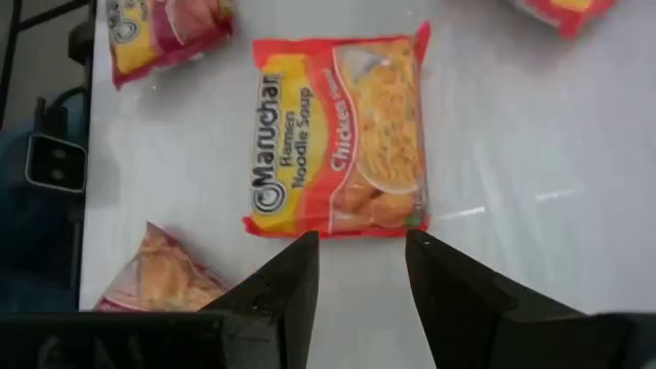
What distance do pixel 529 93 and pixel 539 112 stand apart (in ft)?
0.045

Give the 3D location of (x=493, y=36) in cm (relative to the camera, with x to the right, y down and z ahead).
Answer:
(11.0, -10.1, 22.1)

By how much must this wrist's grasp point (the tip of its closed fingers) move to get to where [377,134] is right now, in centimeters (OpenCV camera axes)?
(1.7, -4.8, 8.3)

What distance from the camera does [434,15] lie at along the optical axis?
237 mm

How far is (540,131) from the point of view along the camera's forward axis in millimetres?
198

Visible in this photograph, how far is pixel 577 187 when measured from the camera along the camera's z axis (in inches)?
7.32

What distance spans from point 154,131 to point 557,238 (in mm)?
304

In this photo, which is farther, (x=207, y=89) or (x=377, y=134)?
(x=207, y=89)

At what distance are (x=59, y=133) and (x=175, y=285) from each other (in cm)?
19.0

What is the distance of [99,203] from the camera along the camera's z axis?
279 mm

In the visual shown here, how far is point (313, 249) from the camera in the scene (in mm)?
89

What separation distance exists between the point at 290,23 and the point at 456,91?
0.146 m

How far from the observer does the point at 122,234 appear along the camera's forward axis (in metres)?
0.265

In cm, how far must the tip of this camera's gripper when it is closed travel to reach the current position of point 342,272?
10.9

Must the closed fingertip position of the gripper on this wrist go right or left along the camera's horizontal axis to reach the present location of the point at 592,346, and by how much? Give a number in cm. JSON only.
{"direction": "right", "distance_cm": 2.1}

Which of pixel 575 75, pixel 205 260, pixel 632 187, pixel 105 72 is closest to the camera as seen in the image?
pixel 632 187

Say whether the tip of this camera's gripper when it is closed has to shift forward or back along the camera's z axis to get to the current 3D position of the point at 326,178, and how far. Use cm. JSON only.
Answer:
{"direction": "forward", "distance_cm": 8.7}

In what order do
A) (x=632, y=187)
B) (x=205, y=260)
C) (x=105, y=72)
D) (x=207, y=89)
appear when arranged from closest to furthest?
(x=632, y=187), (x=205, y=260), (x=207, y=89), (x=105, y=72)

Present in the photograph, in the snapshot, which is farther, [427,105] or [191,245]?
[191,245]

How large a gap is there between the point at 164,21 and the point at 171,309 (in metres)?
0.213

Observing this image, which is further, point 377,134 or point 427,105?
point 427,105

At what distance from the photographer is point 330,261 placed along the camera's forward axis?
21.5 centimetres

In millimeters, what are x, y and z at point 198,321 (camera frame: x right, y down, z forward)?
(-14, 14, 35)

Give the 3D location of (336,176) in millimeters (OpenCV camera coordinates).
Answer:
(4, -6, 195)

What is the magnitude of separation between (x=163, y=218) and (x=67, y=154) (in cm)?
10.6

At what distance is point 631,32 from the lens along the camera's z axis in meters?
0.197

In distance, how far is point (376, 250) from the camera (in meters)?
0.209
